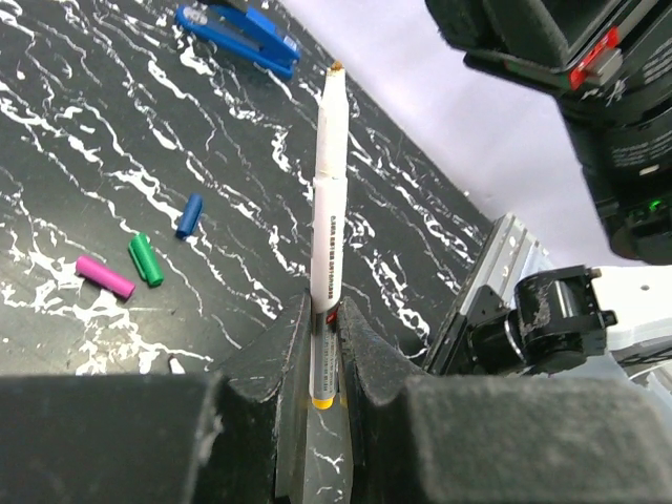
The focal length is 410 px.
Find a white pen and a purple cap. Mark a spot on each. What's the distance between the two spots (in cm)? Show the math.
White pen: pixel (330, 183), depth ≈ 11.6 cm
Purple cap: pixel (87, 267), depth ≈ 28.8 cm
Difference across the image ≈ 17.3 cm
Depth difference = 28.8 - 11.6 = 17.2 cm
Total distance = √(difference across the image² + depth difference²) = √(17.3² + 17.2²) = 24.4 cm
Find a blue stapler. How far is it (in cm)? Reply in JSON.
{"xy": [236, 26], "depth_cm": 50.9}
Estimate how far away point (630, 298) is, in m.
0.352
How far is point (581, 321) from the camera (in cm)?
35.3
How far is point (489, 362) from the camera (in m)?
0.441
